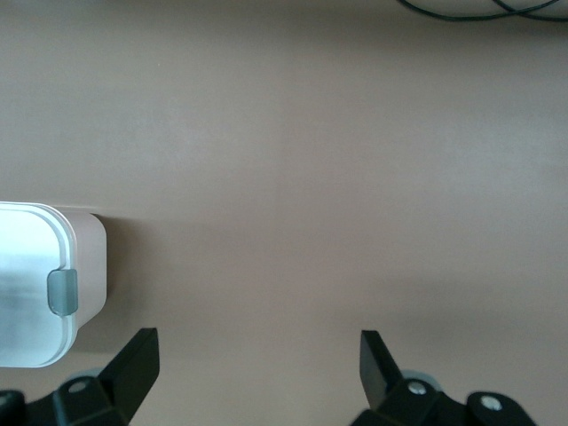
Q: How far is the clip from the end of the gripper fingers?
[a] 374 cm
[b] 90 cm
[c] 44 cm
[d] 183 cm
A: c
